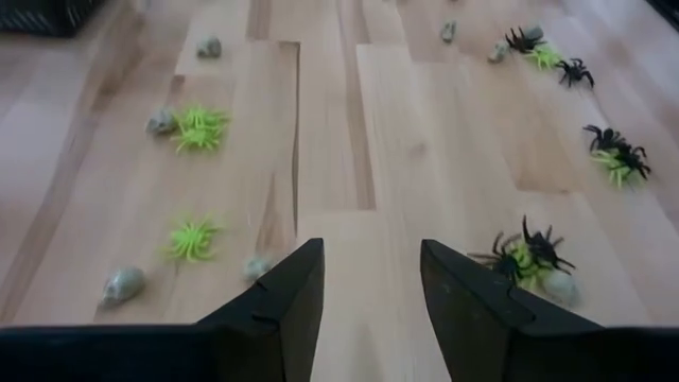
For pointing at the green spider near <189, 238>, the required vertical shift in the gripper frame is down.
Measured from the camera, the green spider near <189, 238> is 0.170 m away.
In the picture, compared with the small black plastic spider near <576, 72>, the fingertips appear lower.
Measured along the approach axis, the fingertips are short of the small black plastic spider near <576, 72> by 0.194 m.
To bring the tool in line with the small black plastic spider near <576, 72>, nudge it right.
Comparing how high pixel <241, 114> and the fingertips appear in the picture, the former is higher.
